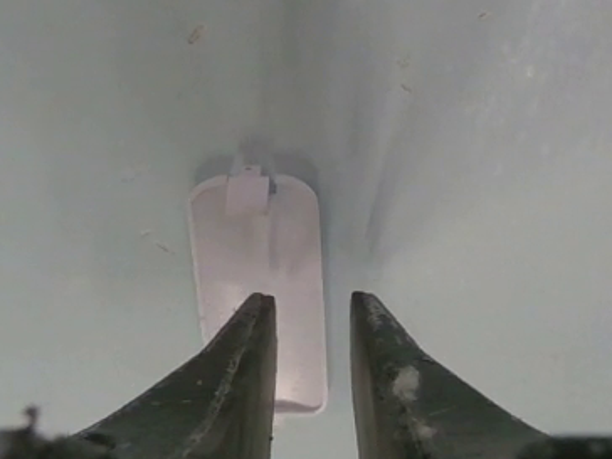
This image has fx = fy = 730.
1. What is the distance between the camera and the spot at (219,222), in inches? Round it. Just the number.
6
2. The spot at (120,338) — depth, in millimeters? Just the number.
169
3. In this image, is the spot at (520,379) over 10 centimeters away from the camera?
Yep
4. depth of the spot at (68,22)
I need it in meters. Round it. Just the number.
0.14
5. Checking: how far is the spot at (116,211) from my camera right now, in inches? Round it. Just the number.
6
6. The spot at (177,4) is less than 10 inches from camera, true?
Yep
